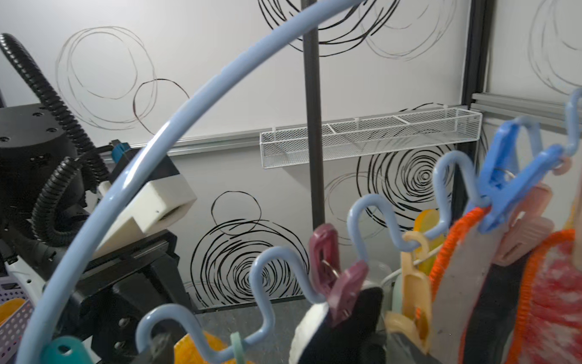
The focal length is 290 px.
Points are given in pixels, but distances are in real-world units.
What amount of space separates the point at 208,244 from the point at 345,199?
36.7 centimetres

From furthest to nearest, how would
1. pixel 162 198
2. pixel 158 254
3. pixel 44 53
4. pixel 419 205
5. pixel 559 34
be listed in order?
pixel 419 205, pixel 44 53, pixel 559 34, pixel 158 254, pixel 162 198

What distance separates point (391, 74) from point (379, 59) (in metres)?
0.042

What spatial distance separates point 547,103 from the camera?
50.3 cm

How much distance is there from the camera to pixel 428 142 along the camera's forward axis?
23.75 inches

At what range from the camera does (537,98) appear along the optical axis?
537mm

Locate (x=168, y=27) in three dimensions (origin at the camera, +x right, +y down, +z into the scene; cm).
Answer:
(-24.8, -28.9, 56.4)

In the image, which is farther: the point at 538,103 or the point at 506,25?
the point at 506,25

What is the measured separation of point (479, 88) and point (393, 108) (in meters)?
0.183

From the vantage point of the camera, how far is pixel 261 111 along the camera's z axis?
2.085 feet

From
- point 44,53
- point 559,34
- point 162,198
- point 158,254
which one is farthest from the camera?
point 44,53

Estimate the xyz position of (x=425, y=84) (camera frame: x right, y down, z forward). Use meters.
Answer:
(0.303, -0.206, 0.655)

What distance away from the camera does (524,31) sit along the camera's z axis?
0.539 metres

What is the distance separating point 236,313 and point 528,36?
801 millimetres

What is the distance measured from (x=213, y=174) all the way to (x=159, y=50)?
0.270 metres

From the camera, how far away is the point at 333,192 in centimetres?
72.0

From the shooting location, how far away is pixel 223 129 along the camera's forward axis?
639 millimetres

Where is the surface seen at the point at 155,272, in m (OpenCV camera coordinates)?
(-0.103, 0.064, 0.212)

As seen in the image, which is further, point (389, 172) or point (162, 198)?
point (389, 172)

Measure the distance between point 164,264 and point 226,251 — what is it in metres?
0.539

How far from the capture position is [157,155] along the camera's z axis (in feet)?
0.353

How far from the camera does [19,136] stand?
188 mm

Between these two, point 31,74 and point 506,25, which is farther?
point 506,25
